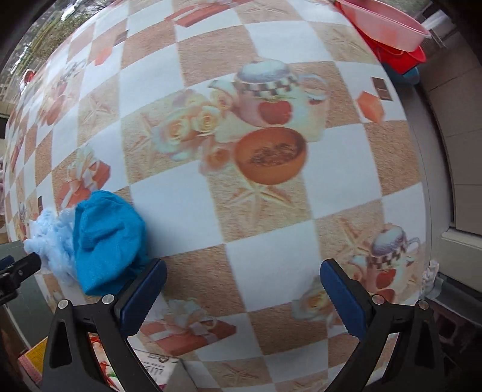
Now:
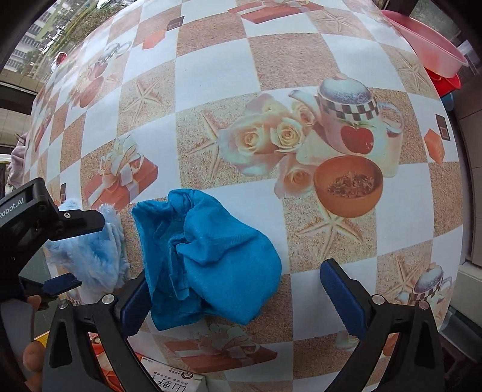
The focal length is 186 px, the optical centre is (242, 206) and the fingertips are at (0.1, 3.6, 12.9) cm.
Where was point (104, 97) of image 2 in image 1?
[66, 113]
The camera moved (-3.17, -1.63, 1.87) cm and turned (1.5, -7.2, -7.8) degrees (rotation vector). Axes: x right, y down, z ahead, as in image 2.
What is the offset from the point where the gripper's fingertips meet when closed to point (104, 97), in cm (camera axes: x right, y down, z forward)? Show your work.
Same point in image 1: (66, 113)
Lens distortion: too large to triangulate
Estimated depth ≈ 16.0 cm
Right of the camera ≈ -18.0 cm
Down from the camera ≈ -14.2 cm
From the fingertips = (right, down, depth) − fingertips = (-18.0, -14.2, 16.0) − (0.1, 3.6, 12.9) = (-18.1, -17.8, 3.1) cm
Between the fingers? no
